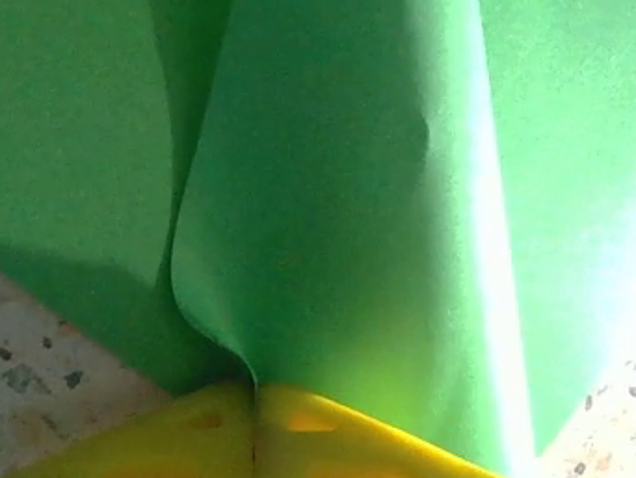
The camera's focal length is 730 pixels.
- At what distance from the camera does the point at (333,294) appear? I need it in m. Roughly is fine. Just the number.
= 0.10
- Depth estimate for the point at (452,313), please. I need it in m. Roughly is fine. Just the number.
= 0.10
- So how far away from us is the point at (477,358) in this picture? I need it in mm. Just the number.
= 107
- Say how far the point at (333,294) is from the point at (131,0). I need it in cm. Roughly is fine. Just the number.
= 4
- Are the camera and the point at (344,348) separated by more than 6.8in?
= No.
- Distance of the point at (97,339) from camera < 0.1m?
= Yes.
